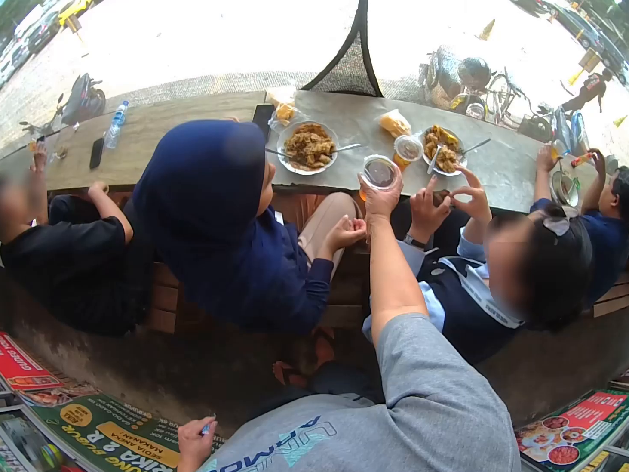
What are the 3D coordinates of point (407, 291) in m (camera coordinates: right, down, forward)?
(0.164, 0.099, 0.441)

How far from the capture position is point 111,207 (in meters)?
0.729

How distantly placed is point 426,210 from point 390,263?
200 mm

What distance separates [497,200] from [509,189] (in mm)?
97

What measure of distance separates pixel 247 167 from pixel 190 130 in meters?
0.099

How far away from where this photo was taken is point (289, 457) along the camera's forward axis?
0.207 m

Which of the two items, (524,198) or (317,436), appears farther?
(524,198)

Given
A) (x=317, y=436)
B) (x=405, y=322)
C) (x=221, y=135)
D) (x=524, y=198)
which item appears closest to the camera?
(x=317, y=436)

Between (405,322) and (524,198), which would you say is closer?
(405,322)

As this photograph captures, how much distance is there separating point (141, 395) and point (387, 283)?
190.2 cm

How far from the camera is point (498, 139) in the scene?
90.3 centimetres

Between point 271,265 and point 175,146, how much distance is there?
0.935ft

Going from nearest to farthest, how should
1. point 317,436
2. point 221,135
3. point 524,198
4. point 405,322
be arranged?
1. point 317,436
2. point 221,135
3. point 405,322
4. point 524,198

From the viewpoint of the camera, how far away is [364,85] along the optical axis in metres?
0.884

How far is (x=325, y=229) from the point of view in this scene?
798mm

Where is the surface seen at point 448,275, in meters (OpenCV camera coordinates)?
(0.342, 0.102, 0.614)

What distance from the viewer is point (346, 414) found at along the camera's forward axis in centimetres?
27.2

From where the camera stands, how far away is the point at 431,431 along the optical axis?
6.22 inches

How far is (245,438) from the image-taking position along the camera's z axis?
12.24 inches

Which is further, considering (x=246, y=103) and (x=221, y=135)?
(x=246, y=103)

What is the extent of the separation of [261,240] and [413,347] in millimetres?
345

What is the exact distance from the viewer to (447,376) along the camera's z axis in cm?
21.9

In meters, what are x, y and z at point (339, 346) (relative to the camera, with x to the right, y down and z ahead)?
(0.133, 0.587, 1.328)
